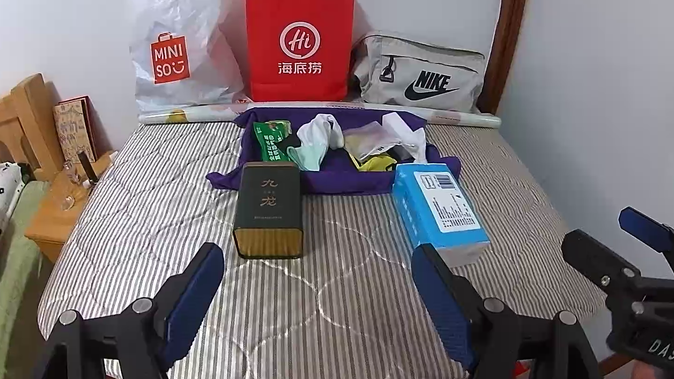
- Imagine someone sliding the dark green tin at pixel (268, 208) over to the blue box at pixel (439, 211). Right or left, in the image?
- right
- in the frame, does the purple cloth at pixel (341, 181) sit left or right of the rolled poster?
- left
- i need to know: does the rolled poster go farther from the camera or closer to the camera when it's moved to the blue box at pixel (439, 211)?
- closer
